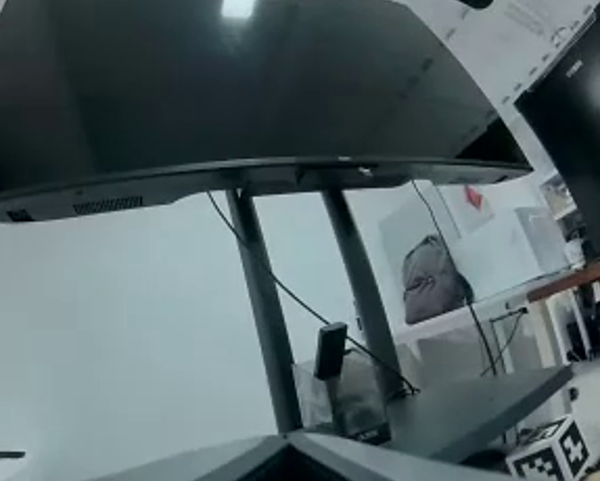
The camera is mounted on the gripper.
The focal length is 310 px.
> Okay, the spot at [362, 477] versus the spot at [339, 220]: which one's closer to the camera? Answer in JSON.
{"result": "spot at [362, 477]"}
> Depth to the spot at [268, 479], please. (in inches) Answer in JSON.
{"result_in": 3.0}
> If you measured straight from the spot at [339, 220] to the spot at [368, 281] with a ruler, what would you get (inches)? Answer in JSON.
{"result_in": 5.0}
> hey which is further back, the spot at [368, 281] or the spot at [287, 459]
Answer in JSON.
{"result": "spot at [368, 281]"}
